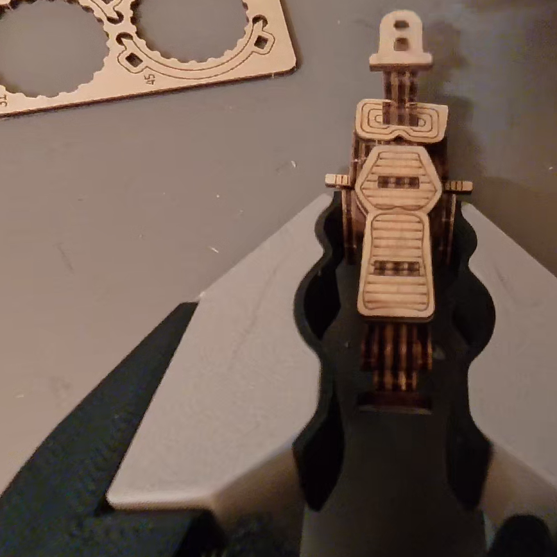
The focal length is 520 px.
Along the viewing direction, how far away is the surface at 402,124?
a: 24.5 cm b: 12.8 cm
b

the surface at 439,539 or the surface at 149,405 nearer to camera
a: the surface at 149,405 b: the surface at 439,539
a

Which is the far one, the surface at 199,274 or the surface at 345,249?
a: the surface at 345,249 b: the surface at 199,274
b

